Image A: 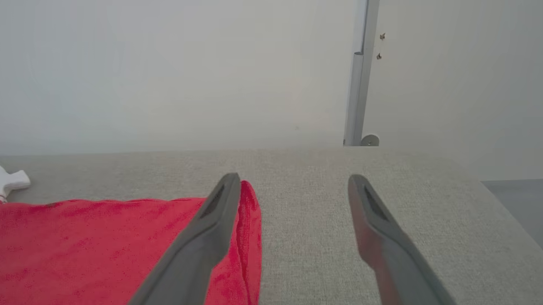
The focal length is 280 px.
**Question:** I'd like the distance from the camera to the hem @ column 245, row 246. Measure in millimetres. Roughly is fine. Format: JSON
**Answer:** {"answer_mm": 248}

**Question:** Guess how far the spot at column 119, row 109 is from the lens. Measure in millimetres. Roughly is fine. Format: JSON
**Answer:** {"answer_mm": 537}

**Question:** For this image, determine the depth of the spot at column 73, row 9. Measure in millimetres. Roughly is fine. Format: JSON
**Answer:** {"answer_mm": 442}

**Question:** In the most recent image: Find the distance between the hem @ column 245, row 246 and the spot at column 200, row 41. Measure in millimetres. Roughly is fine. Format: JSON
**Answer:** {"answer_mm": 367}

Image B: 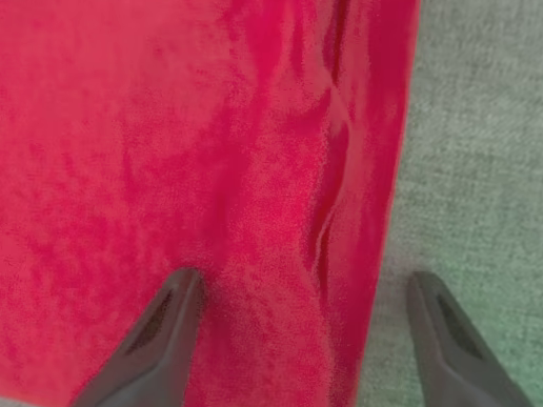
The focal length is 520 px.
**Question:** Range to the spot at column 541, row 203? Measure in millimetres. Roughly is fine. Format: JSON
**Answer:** {"answer_mm": 97}

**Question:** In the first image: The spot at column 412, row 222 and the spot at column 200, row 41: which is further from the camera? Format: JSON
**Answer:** {"answer": "spot at column 200, row 41"}

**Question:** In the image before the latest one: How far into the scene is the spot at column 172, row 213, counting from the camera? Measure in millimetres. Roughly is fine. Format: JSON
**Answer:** {"answer_mm": 288}

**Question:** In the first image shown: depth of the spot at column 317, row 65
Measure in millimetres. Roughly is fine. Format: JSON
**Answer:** {"answer_mm": 490}

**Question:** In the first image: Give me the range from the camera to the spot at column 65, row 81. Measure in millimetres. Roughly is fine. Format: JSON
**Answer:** {"answer_mm": 509}

